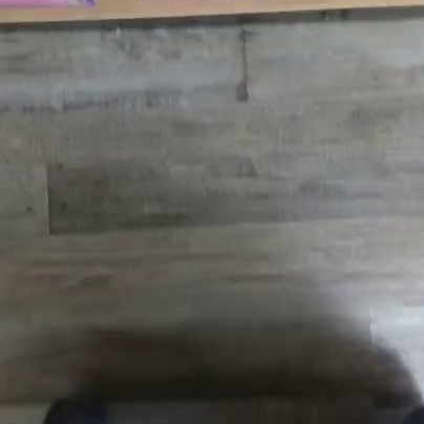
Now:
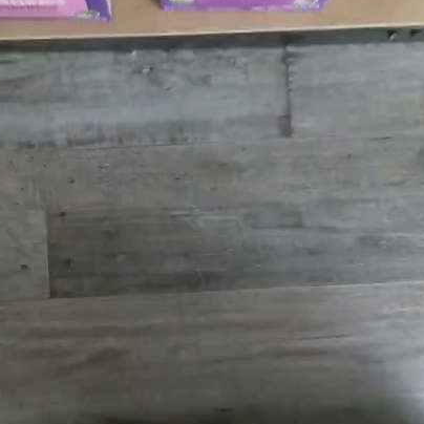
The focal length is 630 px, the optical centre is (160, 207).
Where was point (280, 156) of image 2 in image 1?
[238, 118]
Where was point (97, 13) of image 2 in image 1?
[83, 0]
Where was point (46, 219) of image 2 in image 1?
[46, 170]
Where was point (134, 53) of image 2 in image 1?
[118, 32]
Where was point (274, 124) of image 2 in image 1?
[232, 91]
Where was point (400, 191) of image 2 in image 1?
[336, 146]
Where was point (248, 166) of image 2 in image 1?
[211, 126]
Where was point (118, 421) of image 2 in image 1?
[104, 332]
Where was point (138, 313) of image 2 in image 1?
[120, 246]
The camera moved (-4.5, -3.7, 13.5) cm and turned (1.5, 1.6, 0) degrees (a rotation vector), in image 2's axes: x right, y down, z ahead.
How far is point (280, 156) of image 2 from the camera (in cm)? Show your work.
Match in image 1: (238, 118)
Lens distortion: small
With the camera's turn undone = (238, 118) rotated by (-1.5, -1.6, 0) degrees = (220, 135)
Disparity in x = 220 - 280 = -60 px
Pixels from centre = 220 - 160 = 60 px
Depth = (focal length * move right - pixels from centre * move ahead) / disparity = (630 * (-4.5) - 60 * 13.5) / (-60) = (-2835 - 810) / (-60) = -3645 / (-60) = 60.8 cm
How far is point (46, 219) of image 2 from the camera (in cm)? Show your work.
Match in image 1: (46, 170)
Lens distortion: small
With the camera's turn undone = (46, 170) rotated by (-1.5, -1.6, 0) degrees = (28, 186)
Disparity in y = 186 - 219 = -33 px
Pixels from centre = 186 - 207 = -21 px
Depth = (focal length * move down - pixels from centre * move ahead) / disparity = (630 * (-3.7) - (-21) * 13.5) / (-33) = (-2331 - (-283.5)) / (-33) = -2047.5 / (-33) = 62.0 cm
